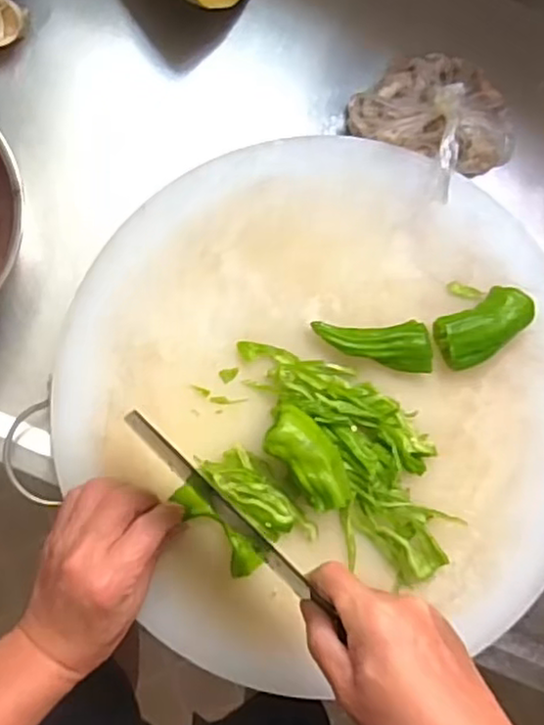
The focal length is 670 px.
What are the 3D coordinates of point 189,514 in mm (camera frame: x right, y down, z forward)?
(-60, 107, 469)

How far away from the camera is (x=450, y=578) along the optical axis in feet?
1.693

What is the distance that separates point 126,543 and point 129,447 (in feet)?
0.274

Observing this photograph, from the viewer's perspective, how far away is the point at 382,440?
499mm

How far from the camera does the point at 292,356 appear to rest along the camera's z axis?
49.6 centimetres

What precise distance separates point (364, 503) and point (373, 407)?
7.0cm

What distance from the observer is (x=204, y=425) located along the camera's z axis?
0.488 meters

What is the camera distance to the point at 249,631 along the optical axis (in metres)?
0.479

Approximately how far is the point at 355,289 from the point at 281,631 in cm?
25.7

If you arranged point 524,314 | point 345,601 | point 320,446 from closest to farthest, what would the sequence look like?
point 345,601 < point 320,446 < point 524,314

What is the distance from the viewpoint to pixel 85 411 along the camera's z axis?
47.2 centimetres

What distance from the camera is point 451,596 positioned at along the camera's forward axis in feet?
1.689

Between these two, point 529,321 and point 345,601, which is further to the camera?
point 529,321

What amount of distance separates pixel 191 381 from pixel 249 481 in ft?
0.275

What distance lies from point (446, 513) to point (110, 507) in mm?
256

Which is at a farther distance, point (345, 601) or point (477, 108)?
point (477, 108)

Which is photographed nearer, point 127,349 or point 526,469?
point 127,349

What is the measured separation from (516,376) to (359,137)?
22.1 cm

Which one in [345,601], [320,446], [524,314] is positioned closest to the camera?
[345,601]

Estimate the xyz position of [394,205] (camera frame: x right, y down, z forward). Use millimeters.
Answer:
(92, -121, 527)

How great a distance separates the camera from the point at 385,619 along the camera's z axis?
0.368 metres

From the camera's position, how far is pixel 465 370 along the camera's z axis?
0.526 meters

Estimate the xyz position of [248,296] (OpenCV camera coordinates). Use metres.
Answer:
(-0.020, -0.049, 0.498)
